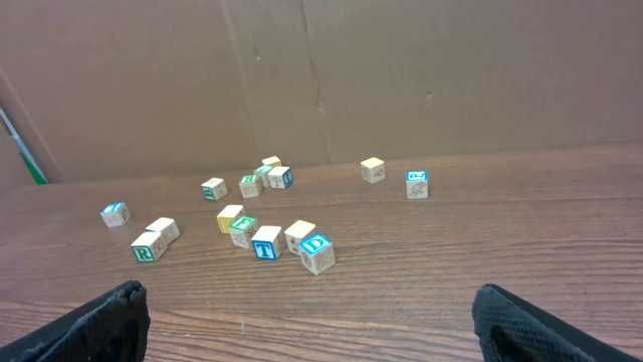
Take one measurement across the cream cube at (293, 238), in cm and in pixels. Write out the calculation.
Real span ≈ 4.0 cm
Edges: (288, 249), (304, 221)
Apparent span = √((304 − 288)² + (249 − 221)²) = 32 px
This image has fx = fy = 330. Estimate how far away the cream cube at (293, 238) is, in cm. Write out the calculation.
Distance from the camera = focal length × real span / apparent span = 330 × 4.0 / 32 = 41.2 cm
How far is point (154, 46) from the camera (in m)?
0.644
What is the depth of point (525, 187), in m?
0.455
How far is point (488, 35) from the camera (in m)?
0.498
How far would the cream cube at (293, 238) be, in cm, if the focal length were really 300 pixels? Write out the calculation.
Distance from the camera = focal length × real span / apparent span = 300 × 4.0 / 32 = 37.5 cm
